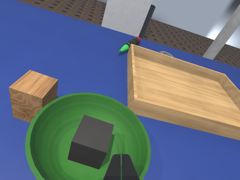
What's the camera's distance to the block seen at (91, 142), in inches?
Its depth is about 5 in.
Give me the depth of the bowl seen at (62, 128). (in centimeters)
That's 16 cm.
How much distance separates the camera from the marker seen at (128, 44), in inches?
It's 14 in away.
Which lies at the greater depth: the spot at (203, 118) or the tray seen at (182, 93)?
The tray seen at (182, 93).
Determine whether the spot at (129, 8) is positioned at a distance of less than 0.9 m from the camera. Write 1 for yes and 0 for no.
0
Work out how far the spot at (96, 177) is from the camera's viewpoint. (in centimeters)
It's 14 cm away.
